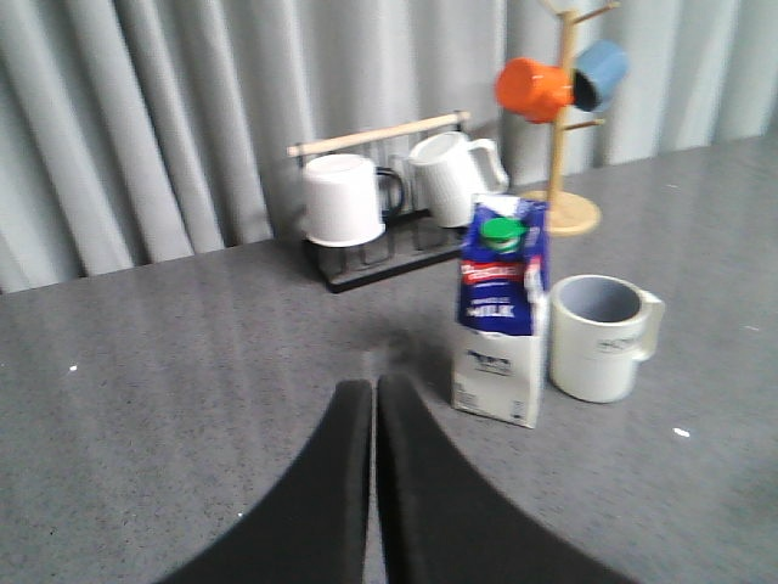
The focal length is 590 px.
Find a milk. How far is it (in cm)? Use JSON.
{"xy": [501, 321], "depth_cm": 49.8}
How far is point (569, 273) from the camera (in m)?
0.77
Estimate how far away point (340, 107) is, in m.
0.86
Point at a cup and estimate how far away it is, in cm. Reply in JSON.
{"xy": [599, 337], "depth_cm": 53.3}
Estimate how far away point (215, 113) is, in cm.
79.7
